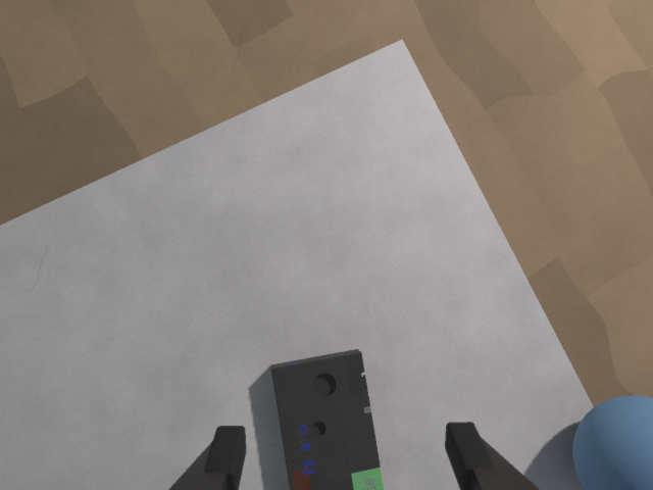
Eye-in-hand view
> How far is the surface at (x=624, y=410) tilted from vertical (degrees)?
13
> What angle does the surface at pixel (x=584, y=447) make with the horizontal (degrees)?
87
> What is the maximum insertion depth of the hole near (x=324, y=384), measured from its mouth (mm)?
3
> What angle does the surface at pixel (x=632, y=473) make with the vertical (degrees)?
41
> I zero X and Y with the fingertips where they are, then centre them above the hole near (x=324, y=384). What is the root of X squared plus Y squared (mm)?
10
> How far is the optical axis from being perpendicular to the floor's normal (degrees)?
82
